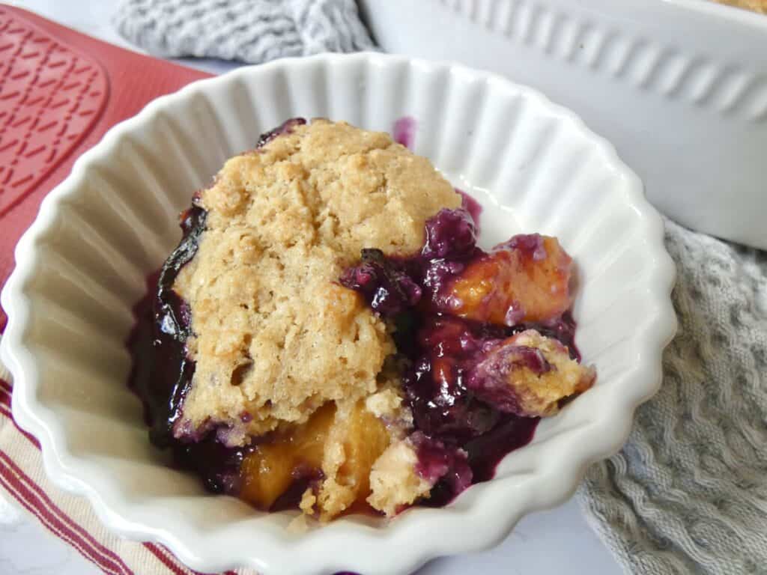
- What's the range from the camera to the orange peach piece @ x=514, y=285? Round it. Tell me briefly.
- The camera sees the orange peach piece @ x=514, y=285 at a depth of 18 cm.
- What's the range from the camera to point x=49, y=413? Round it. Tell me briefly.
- The camera sees point x=49, y=413 at a depth of 17 cm.
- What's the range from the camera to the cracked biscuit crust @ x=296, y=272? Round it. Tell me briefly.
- The camera sees the cracked biscuit crust @ x=296, y=272 at a depth of 18 cm.
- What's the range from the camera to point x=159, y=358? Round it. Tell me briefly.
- The camera sees point x=159, y=358 at a depth of 19 cm.
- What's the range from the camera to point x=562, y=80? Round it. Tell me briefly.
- The camera sees point x=562, y=80 at a depth of 21 cm.
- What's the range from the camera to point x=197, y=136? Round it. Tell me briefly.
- The camera sees point x=197, y=136 at a depth of 23 cm.
